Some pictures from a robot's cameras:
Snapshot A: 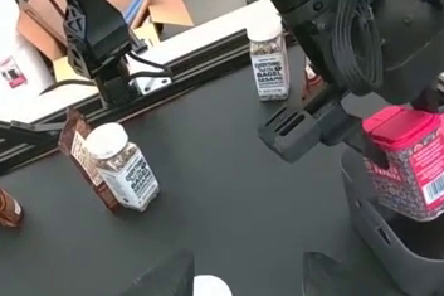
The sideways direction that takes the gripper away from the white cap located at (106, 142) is right.
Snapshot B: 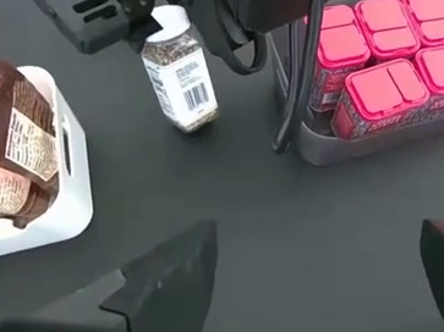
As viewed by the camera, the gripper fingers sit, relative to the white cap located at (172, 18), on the right.
